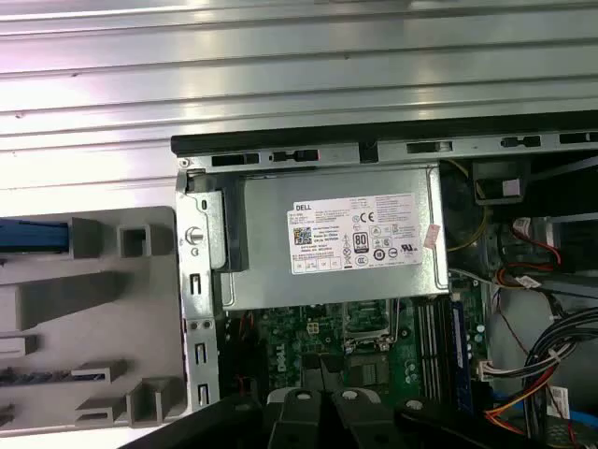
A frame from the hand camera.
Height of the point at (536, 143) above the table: 6.2 inches
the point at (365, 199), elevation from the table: 5.9 inches
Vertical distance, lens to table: 14.5 inches
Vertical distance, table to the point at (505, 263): 1.3 inches
